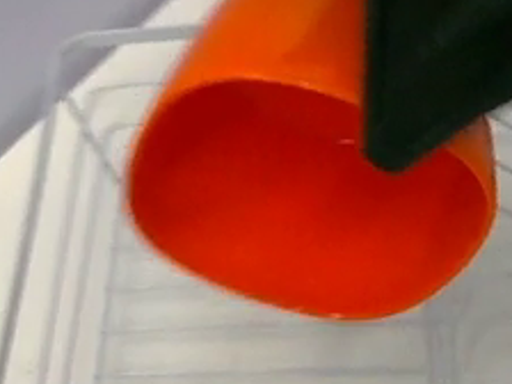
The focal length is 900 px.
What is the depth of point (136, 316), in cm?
55.6
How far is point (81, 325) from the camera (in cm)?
56.0
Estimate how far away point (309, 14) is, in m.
0.26
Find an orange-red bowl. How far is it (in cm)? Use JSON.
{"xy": [305, 145], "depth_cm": 31.7}
